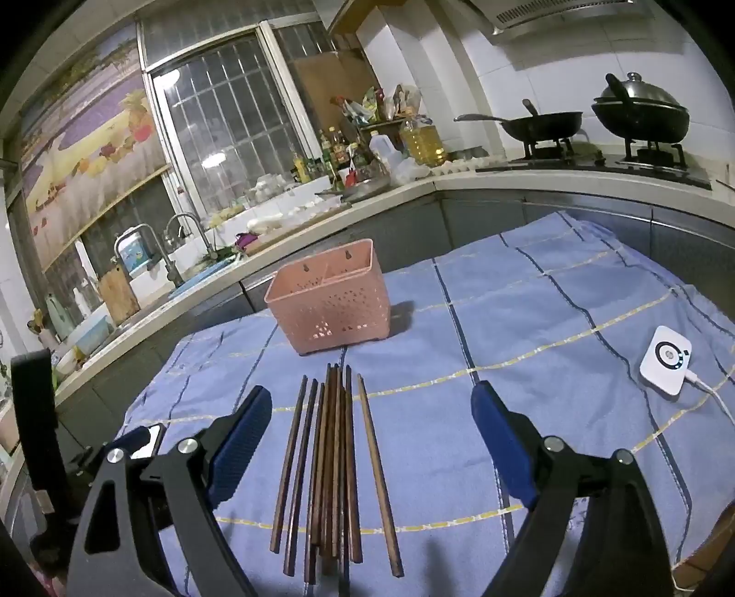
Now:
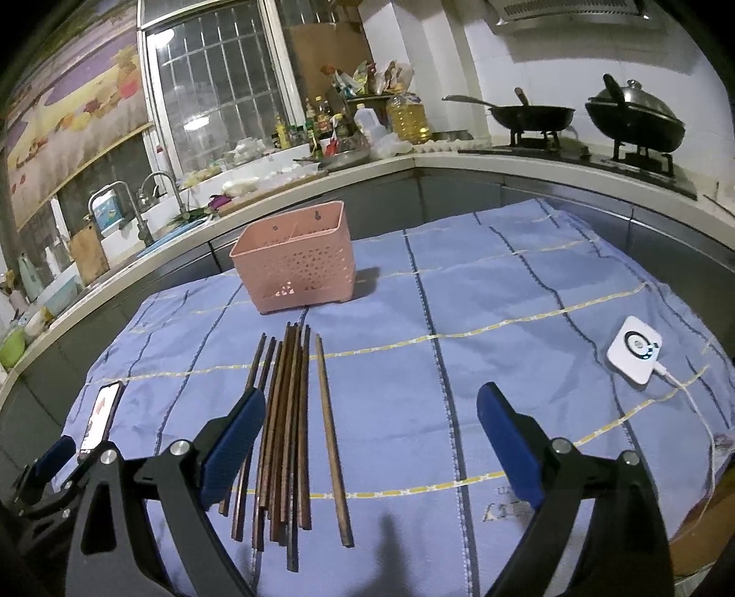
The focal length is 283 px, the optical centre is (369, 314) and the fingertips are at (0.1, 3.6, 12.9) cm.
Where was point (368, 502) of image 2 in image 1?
[416, 534]
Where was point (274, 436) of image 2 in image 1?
[322, 477]
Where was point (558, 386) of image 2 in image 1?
[595, 410]
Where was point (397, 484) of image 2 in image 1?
[443, 516]
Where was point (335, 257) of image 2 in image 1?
[369, 297]
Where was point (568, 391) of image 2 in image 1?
[604, 413]
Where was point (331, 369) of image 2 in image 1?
[374, 409]
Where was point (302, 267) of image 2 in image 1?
[338, 309]
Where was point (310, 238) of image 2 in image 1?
[344, 280]
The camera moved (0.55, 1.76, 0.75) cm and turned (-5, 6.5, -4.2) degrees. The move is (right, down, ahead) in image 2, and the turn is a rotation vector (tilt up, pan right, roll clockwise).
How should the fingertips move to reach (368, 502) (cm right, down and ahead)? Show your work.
Same point in image 1: (416, 534)
Lens distortion: too large to triangulate
Depth ≈ 17.8 cm
Right of the camera ≈ -0.1 cm
Down from the camera ≈ 14.1 cm
Offset = (right, down, depth) - fingertips = (-0.1, 14.1, 17.8) - (0.1, 3.6, 12.9) = (-0.2, 10.5, 4.9) cm
Would the fingertips close on that exact spot? no
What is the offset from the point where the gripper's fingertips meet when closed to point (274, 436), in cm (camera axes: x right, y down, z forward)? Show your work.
Same point in image 1: (322, 477)
Lens distortion: too large to triangulate
Depth ≈ 23.3 cm
Right of the camera ≈ -8.8 cm
Down from the camera ≈ 11.4 cm
Offset = (right, down, depth) - fingertips = (-8.8, 11.4, 23.3) - (0.1, 3.6, 12.9) = (-8.9, 7.8, 10.4) cm
Would the fingertips close on that exact spot? no
